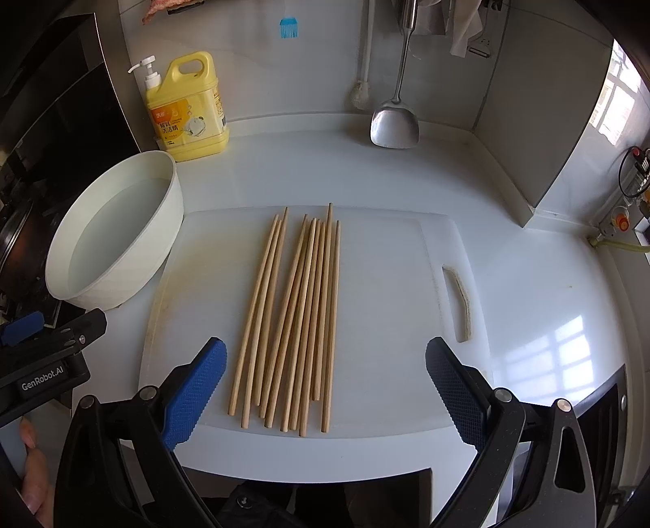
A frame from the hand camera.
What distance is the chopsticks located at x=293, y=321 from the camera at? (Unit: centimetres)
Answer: Around 24.5 cm.
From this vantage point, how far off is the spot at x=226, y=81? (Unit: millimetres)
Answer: Around 349 mm.
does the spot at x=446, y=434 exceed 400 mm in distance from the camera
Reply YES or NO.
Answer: NO.
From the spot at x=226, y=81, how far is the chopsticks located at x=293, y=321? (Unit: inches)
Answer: Around 18.5 in.
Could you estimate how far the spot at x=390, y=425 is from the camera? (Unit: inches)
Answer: Around 7.8 in.
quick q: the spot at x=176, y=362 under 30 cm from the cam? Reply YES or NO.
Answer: YES.
